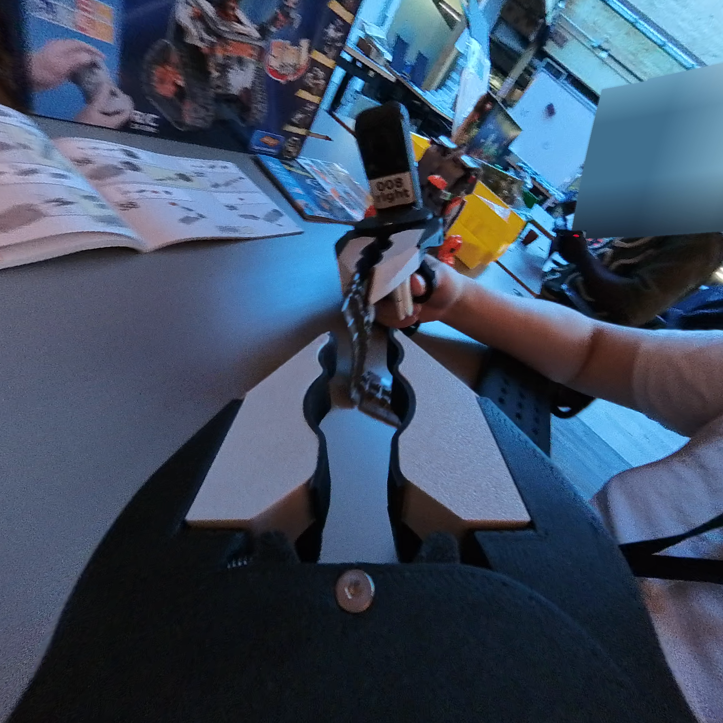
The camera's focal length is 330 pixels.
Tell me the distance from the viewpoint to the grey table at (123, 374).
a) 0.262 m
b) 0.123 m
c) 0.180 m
c
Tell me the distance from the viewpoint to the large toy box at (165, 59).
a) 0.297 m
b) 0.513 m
a
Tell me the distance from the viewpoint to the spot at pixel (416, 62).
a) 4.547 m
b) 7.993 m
a
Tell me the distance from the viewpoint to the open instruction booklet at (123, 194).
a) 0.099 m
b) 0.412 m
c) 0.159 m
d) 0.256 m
d
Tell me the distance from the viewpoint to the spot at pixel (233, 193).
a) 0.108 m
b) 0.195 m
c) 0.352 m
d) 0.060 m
c
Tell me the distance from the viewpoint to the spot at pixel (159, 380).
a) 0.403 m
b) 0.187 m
b
